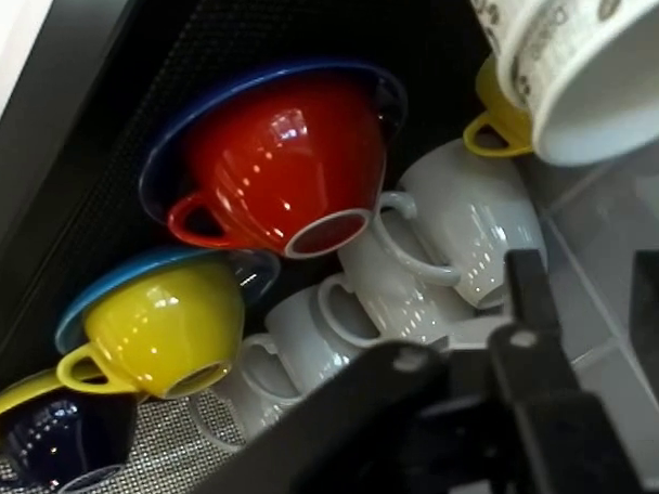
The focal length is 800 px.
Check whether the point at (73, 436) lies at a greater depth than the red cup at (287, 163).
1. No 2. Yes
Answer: 2
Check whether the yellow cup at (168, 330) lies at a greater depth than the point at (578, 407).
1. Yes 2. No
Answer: 1
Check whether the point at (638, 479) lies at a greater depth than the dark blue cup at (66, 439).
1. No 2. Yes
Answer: 1
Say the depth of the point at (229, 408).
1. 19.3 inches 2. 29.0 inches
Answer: 2
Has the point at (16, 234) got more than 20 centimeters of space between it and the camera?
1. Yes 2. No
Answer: 1
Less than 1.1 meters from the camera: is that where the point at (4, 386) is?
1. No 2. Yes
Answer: 2
